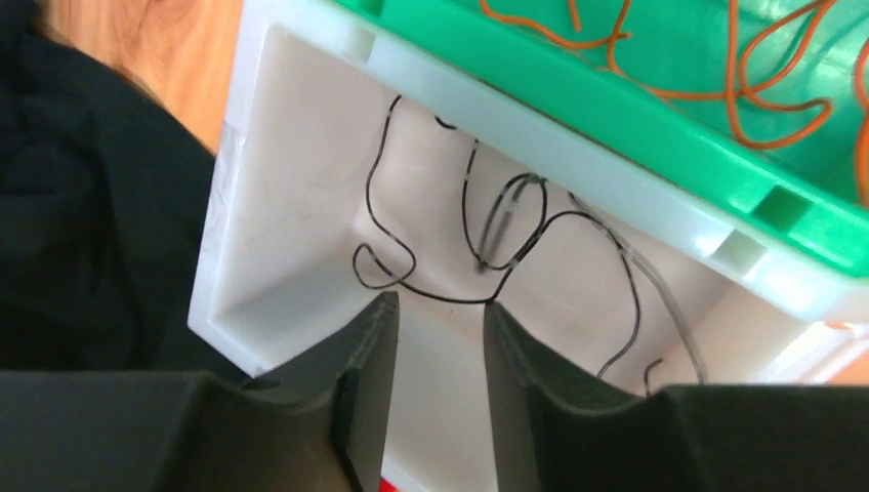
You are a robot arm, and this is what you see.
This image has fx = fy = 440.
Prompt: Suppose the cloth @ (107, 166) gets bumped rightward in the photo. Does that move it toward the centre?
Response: yes

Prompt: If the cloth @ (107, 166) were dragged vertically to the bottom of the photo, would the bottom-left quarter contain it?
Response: yes

